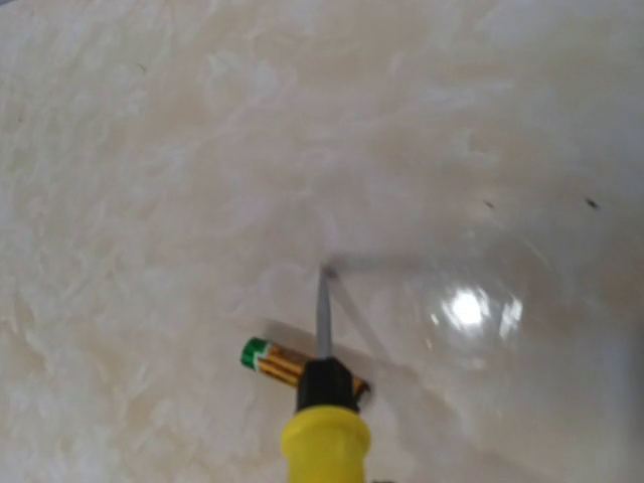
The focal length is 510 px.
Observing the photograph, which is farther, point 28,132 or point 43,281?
point 28,132

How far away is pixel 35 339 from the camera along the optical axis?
23.1 centimetres

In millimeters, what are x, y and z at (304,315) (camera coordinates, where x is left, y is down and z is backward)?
(4, 24, -167)

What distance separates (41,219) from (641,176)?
0.856 ft

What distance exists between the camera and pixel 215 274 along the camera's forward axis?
0.612 ft

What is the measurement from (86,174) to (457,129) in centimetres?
17.5

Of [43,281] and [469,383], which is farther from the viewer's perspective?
[43,281]

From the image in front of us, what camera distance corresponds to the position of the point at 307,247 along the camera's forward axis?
0.171 metres

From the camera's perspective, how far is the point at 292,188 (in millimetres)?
179

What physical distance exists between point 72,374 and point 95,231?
0.215ft

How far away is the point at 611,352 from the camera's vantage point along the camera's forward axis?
4.84 inches

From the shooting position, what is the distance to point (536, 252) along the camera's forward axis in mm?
137

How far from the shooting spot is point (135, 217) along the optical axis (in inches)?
8.37

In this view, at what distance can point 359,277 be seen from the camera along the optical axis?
0.527 ft

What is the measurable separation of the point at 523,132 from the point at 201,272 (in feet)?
0.401

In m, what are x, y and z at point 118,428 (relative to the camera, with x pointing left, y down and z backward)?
(0.081, 0.076, -0.195)

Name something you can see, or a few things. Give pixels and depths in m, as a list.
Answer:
- yellow-handled screwdriver [324, 438]: 0.098 m
- brassy-gold battery [277, 361]: 0.158 m

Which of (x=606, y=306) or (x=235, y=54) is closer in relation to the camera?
(x=606, y=306)
